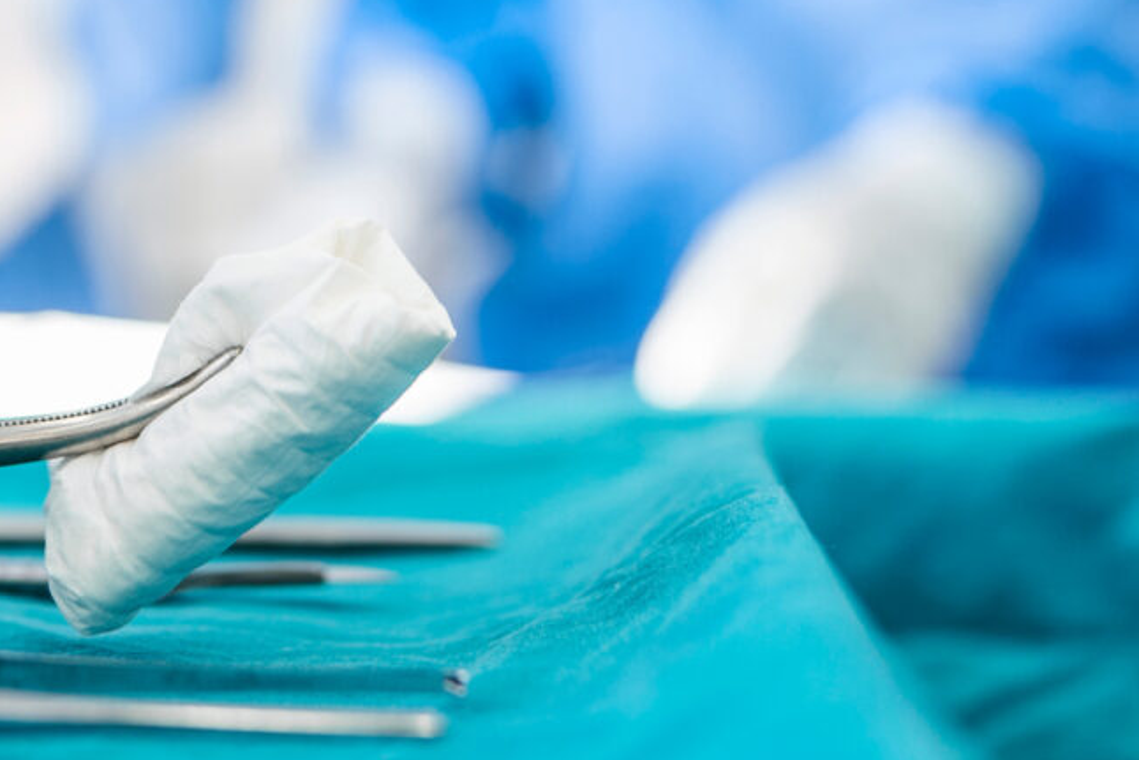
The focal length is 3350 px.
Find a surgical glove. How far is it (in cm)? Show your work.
Position in the image: (847, 265)
Edge pixels: (644, 387), (1032, 159)
Size in the image = √((1032 - 644)² + (387 - 159)²) = 450 px
Physical size ≈ 12.6 cm
Distance = focal length · physical size / size in the image = 3350 · 12.6 / 450 = 93.8 cm
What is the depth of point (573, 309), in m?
1.14
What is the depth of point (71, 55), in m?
1.18
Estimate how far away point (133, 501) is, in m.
0.43
